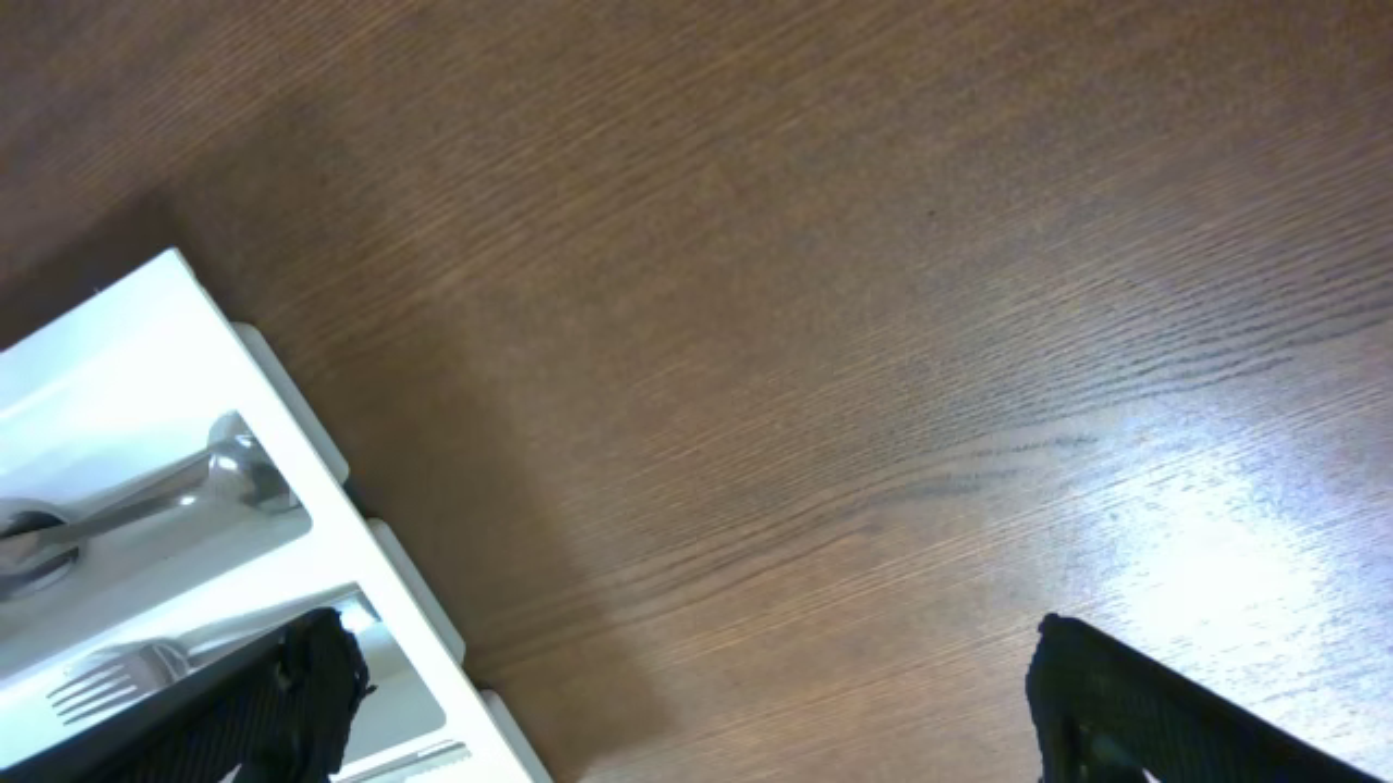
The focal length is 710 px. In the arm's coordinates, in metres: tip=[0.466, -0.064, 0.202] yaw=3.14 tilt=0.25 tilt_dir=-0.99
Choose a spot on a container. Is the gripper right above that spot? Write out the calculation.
Container: at (151, 327)
Going straight down, the gripper lands at: (762, 363)
Offset right in the image: about -0.251 m
Offset up in the image: about 0.016 m
Image right, in the arm's axes = (cos(yaw), sin(yaw)) = (cos(3.14), sin(3.14)) = (-1.000, 0.002)
Image up, in the arm's axes = (-sin(yaw), cos(yaw)) = (-0.002, -1.000)
Move = offset right * image right + offset up * image up = -0.251 * (-1.000, 0.002) + 0.016 * (-0.002, -1.000) = (0.251, -0.017) m
Target = tip + move = (0.466, -0.064) + (0.251, -0.017) = (0.717, -0.081) m
Length of the move = sqrt(0.251^2 + (-0.017)^2) = 0.252 m
Lined up (within 0.02 m)? 0.252 >= 0.02, so no
